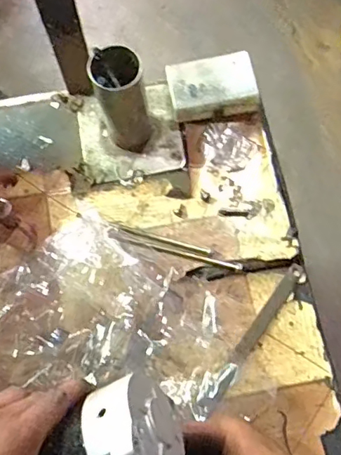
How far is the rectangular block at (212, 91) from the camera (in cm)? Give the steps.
Endpoints: (169, 96), (256, 79)
True size: about 10.2 cm
Size in the image = sqrt((256 - 169)^2 + (96 - 79)^2) = 89 px
Focal length: about 500 px
Depth = focal length * true size / size in the image = 500 * 10.2 / 89 = 57.3 cm
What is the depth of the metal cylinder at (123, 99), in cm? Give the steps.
Endpoints: (107, 46), (136, 153)
True size: about 11.6 cm
Size in the image = sqrt((136 - 107)^2 + (153 - 46)^2) = 111 px
Depth = focal length * true size / size in the image = 500 * 11.6 / 111 = 52.3 cm
